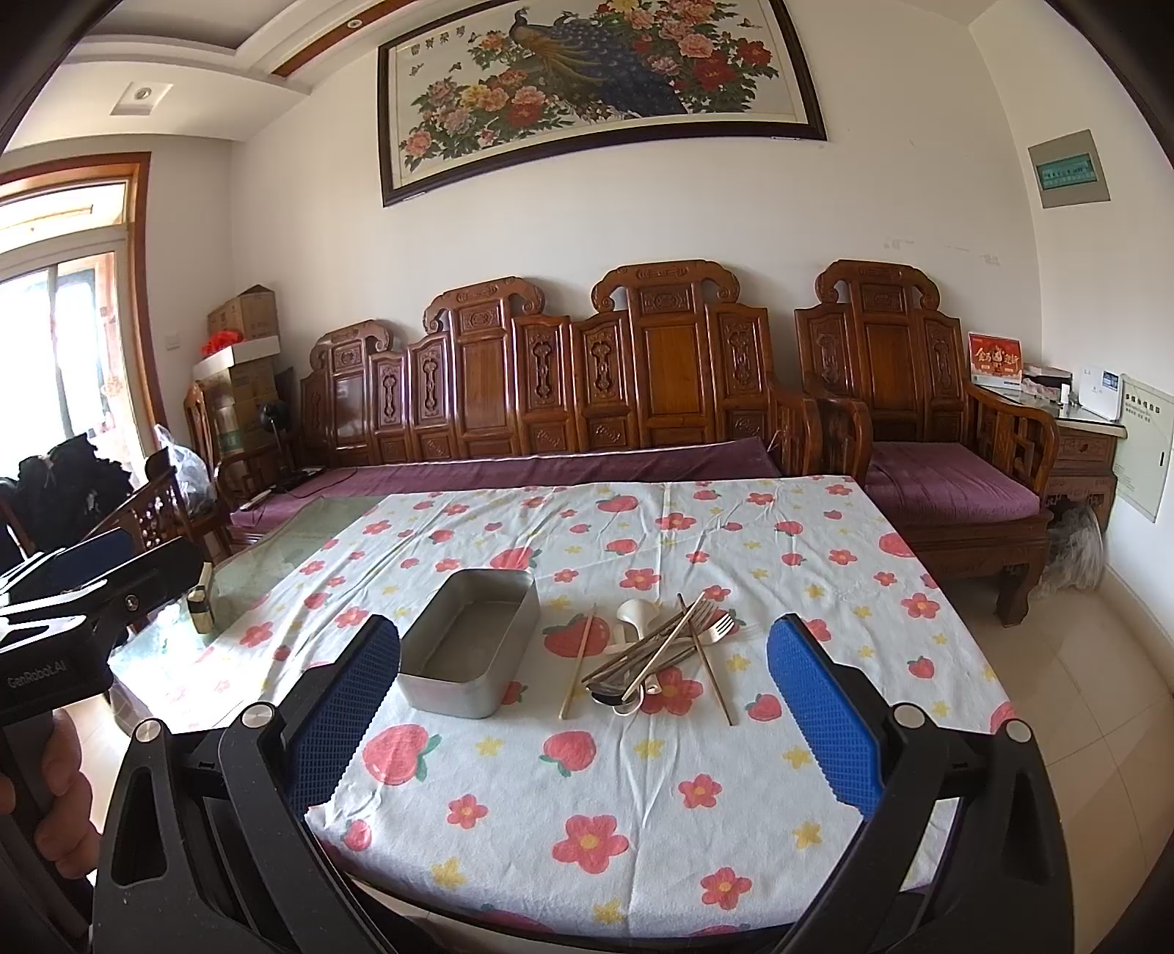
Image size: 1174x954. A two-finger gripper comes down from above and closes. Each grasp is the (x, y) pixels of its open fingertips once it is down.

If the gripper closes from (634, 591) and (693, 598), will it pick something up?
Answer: No

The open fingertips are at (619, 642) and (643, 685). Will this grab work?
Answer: No

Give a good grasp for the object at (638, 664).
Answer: [[598, 649], [675, 661]]

